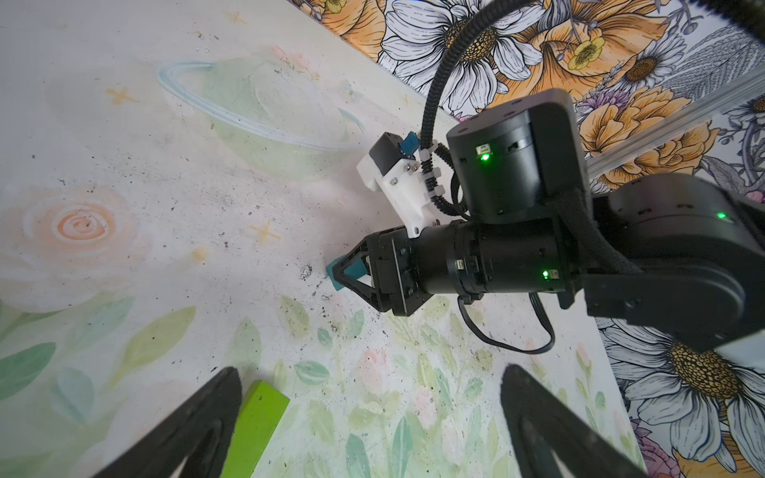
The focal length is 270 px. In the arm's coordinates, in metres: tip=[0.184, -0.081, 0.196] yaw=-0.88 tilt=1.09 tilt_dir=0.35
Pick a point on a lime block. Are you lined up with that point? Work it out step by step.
Lime block: at (256, 422)
Where the gripper would land if it went straight down: (261, 393)
Error right in the picture ~ 0.000 m
Error up in the picture ~ -0.018 m
Picture right, in the arm's axes = (cos(yaw), sin(yaw)) = (cos(-0.88), sin(-0.88)) = (0.637, -0.771)
Picture up, in the arm's axes = (-sin(yaw), cos(yaw)) = (0.771, 0.637)
Move = error right * picture right + error up * picture up = 0.000 * (0.637, -0.771) + (-0.018) * (0.771, 0.637) = (-0.014, -0.011) m
Goal = tip + move = (0.184, -0.081) + (-0.014, -0.011) = (0.170, -0.092) m
Distance to move = sqrt((-0.014)**2 + (-0.011)**2) = 0.018 m
Lined up (within 0.02 m)? 0.018 < 0.02, so yes
